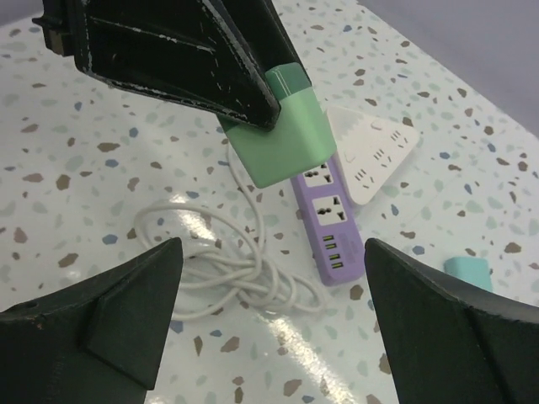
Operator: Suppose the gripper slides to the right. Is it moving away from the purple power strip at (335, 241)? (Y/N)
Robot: N
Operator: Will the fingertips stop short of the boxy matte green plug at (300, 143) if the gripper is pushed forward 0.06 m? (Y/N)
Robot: N
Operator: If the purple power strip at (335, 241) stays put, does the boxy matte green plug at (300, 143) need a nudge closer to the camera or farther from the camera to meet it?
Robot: farther
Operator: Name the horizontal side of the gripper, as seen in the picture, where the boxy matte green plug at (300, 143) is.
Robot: right
